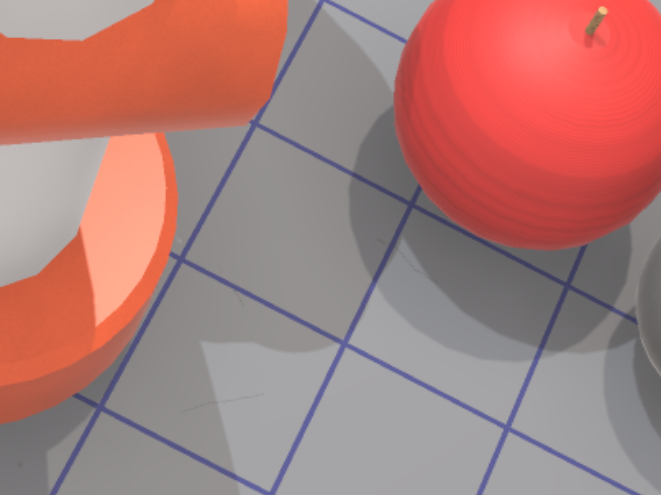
30 cm — is the spot at pixel [102, 289] closer than that to the camera?

no

Please report the distance between the lens and the spot at pixel [132, 331]. Answer in a sentence.

The z-distance from the camera to the spot at pixel [132, 331] is 58.7 cm.

how far apart the spot at pixel [132, 331] and the spot at pixel [289, 382]
Answer in a sentence.

The spot at pixel [289, 382] lies at a distance from the spot at pixel [132, 331] of about 4.8 cm.

